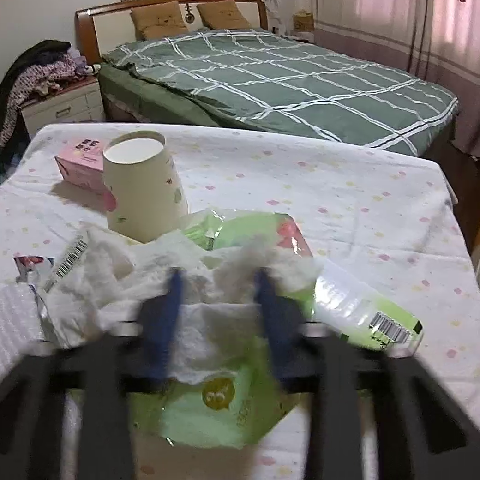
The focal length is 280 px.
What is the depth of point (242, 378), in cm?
10.2
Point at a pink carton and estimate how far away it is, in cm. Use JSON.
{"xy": [78, 162], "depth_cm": 28.9}
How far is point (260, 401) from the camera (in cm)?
9.6
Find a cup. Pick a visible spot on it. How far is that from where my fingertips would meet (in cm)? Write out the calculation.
Where the fingertips would meet: at (220, 285), depth ≈ 12.9 cm
Cup: at (145, 201), depth ≈ 21.9 cm
Forward = object depth - fingertip depth = 21.9 - 12.9 = 9.0 cm
Right of the fingertips ≈ -5.8 cm
Down from the fingertips ≈ -4.0 cm
Total distance = √(forward² + right² + down²) = √(9.0² + (-5.8)² + (-4.0)²) = 11.4 cm
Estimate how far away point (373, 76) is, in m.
1.420
